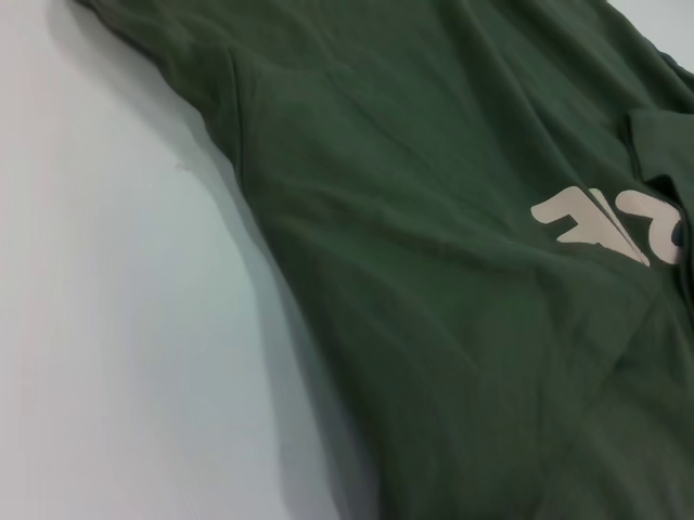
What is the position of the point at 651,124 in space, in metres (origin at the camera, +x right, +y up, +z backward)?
(0.198, 0.090, -0.424)

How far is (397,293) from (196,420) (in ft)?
0.291

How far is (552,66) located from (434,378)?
0.992 feet

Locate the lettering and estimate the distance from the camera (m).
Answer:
(602, 221), 0.327 m

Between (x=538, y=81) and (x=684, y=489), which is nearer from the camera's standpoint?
(x=684, y=489)

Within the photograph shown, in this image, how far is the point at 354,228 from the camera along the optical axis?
25.6cm

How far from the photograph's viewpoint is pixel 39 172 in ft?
0.705

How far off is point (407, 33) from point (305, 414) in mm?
256

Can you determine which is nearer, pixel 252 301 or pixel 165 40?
pixel 252 301

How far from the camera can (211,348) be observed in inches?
8.07

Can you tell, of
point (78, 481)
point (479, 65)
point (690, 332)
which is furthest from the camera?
point (479, 65)

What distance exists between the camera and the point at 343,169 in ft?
0.899

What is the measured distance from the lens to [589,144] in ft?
1.259

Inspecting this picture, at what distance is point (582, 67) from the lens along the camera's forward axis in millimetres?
451

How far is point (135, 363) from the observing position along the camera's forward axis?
0.191m

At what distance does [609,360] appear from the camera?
27.4 cm

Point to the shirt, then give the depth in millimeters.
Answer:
(454,271), 265 millimeters

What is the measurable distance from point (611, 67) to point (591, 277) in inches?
9.93

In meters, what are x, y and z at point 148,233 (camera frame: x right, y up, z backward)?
(-0.064, 0.010, -0.220)
